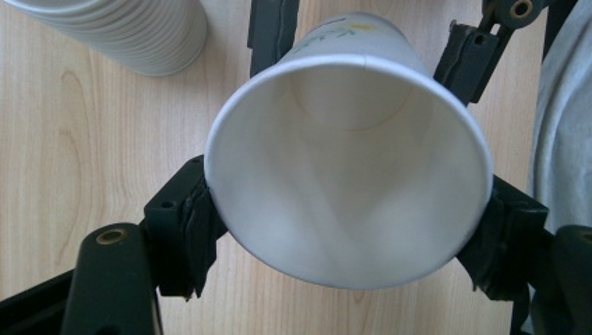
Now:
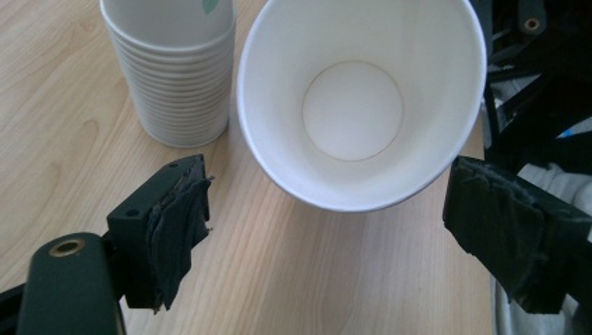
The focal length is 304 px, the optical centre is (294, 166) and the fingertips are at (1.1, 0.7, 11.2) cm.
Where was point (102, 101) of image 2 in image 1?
[63, 43]
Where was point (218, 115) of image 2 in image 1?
[195, 28]
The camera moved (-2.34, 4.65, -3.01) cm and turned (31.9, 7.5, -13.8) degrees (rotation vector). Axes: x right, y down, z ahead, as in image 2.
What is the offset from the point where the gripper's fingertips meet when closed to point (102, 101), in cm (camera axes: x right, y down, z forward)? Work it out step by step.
Match in image 1: (63, 43)
Lens distortion: small
With the camera's turn undone = (63, 43) rotated by (-31.9, -7.5, 13.8) degrees = (42, 159)
Disparity in x = 42 - 102 = -60 px
Pixels from centre = 42 - 294 = -252 px
Depth = (focal length * move right - pixels from centre * move ahead) / disparity = (304 * (-2.34) - (-252) * (-3.01)) / (-60) = (-711.36 - 758.52) / (-60) = -1469.88 / (-60) = 24.5 cm
Right of the camera ~ -15.6 cm
Down from the camera ~ -5.4 cm
From the fingertips = (right, down, depth) - fingertips = (-15.6, -5.4, 24.5) - (1.1, 0.7, 11.2) = (-16.7, -6.1, 13.3) cm
If I closed now, would that point be between the fingertips? no
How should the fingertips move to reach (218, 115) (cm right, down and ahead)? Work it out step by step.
Match in image 1: (195, 28)
Lens distortion: small
With the camera's turn undone = (195, 28) rotated by (-31.9, -7.5, 13.8) degrees = (176, 180)
Disparity in y = 180 - 115 = 65 px
Pixels from centre = 180 - 166 = 14 px
Depth = (focal length * move down - pixels from centre * move ahead) / disparity = (304 * 4.65 - 14 * (-3.01)) / 65 = (1413.6 - (-42.14)) / 65 = 1455.74 / 65 = 22.4 cm
Right of the camera = (x - centre x) * depth / focal length = (218 - 294) * 22.4 / 304 = -5.6 cm
Down from the camera = (y - centre y) * depth / focal length = (115 - 166) * 22.4 / 304 = -3.8 cm
From the fingertips = (right, down, depth) - fingertips = (-5.6, -3.8, 22.4) - (1.1, 0.7, 11.2) = (-6.7, -4.5, 11.2) cm
If I closed now, would that point be between the fingertips? no
